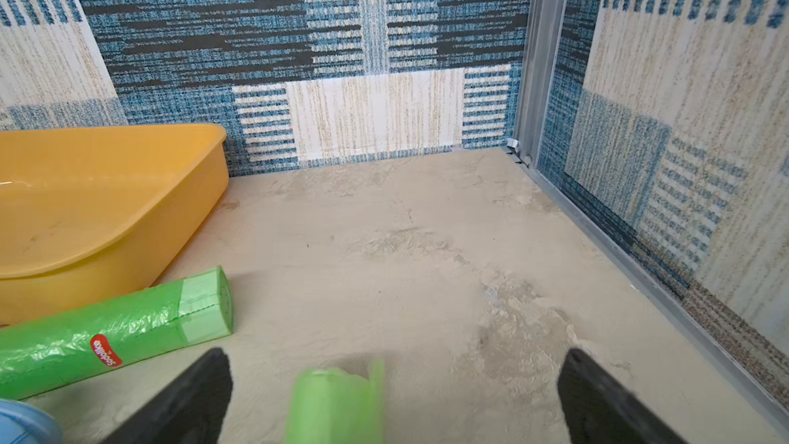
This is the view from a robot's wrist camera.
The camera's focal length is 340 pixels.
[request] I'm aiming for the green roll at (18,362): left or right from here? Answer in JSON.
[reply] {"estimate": "left"}
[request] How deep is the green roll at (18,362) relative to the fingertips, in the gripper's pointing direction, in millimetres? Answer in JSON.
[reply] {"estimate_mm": 77}
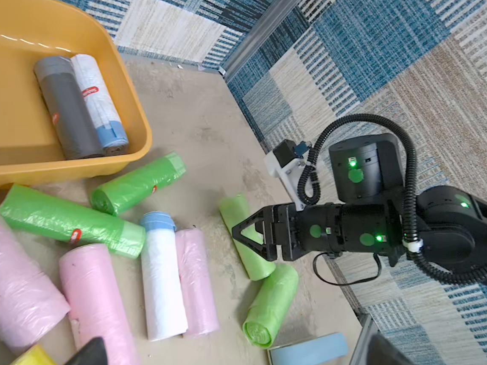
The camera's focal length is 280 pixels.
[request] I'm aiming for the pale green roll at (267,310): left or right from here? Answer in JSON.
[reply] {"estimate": "right"}
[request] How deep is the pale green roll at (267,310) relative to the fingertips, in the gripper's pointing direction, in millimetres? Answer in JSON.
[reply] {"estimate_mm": 238}
